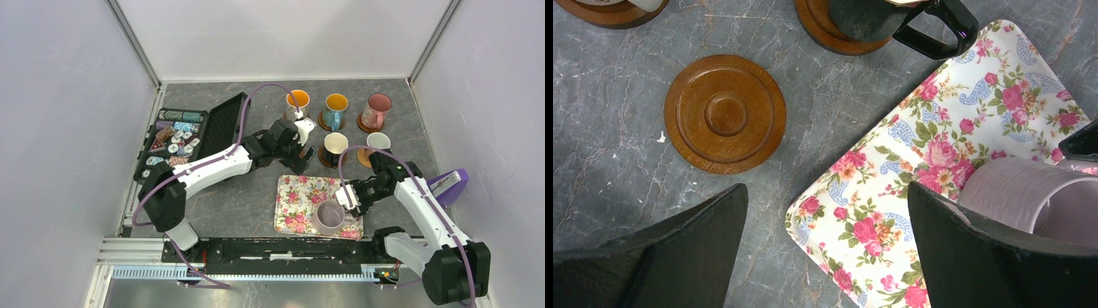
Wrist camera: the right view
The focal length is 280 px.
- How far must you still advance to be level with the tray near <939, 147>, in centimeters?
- 10.2 centimeters.
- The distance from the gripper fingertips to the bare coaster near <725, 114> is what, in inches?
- 6.1 inches.
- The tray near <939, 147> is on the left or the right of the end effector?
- Right.
